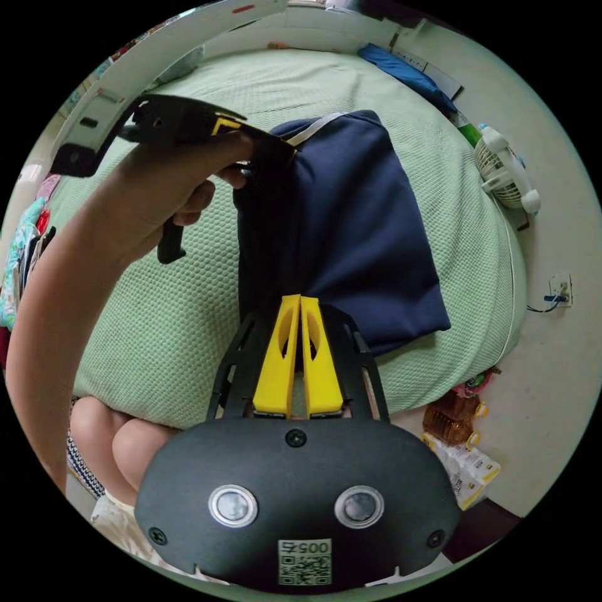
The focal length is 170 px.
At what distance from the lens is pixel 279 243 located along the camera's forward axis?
0.210 m

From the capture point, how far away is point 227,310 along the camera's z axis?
217mm

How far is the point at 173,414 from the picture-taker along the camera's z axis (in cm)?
21.6

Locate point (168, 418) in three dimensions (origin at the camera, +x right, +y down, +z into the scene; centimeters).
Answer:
(-24.2, 20.5, 21.5)

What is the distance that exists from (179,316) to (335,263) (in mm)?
231

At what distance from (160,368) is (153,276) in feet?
0.475

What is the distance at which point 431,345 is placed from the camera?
25.1 cm

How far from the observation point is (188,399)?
0.212 m

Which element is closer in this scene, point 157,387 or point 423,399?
point 157,387

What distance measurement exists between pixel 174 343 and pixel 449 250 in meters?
0.494

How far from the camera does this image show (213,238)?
0.706 ft

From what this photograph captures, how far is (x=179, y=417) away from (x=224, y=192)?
0.375 metres

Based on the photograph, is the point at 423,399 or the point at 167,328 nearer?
the point at 167,328

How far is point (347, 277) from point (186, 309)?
226 millimetres

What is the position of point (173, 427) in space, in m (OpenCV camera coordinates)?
(-0.250, 0.238, 0.228)

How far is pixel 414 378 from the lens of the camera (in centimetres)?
25.3

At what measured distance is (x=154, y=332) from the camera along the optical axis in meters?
0.208

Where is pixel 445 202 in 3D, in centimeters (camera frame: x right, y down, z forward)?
(29.5, -21.1, 25.2)

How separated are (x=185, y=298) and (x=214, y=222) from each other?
11.6 cm

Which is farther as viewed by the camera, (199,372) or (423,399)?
(423,399)

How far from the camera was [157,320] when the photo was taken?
8.24 inches
